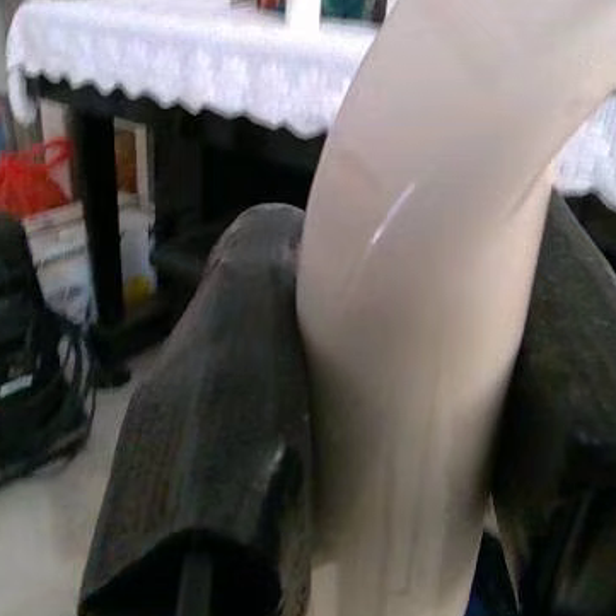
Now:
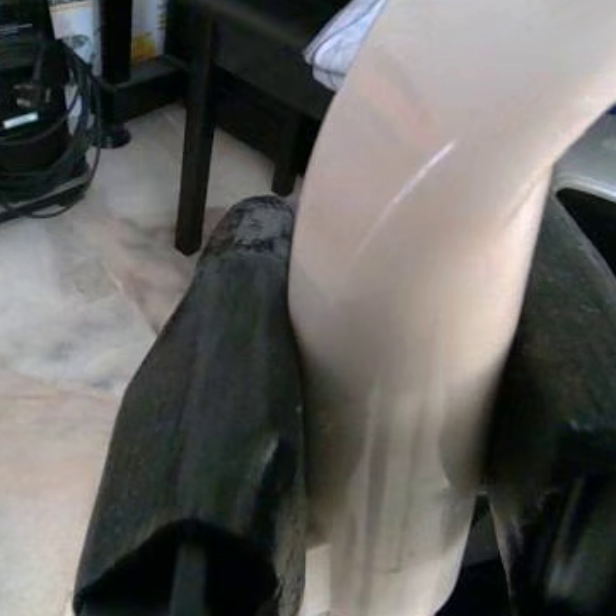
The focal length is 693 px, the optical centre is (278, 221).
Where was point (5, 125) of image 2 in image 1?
[1, 392]
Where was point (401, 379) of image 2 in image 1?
moved
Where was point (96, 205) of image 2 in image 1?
[97, 453]
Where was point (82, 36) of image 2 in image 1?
[79, 285]
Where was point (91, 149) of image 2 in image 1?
[88, 397]
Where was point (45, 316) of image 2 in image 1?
[43, 588]
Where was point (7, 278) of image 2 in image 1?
[6, 549]
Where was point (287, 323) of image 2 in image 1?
on the gripper
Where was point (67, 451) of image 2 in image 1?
out of view
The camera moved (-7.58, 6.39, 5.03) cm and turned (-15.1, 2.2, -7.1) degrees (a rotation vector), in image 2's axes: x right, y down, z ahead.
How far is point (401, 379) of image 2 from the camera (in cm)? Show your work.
Same point in image 1: it moved, so can't triangulate
Estimated depth ~ 6.4 cm
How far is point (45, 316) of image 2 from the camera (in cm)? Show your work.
Same point in image 1: (43, 588)
Lens distortion: small
With the camera's turn undone = (43, 588) rotated by (15.1, -2.2, 7.1) degrees = (6, 352)
Shift in x = 6 - 45 = -39 px
Pixels from centre = 6 - 278 = -272 px
Depth = (focal length * move right - pixels from centre * move ahead) / shift = (693 * (-7.58) - (-272) * 5.03) / (-39) = (-5252.94 - (-1368.16)) / (-39) = -3884.78 / (-39) = 99.6 cm
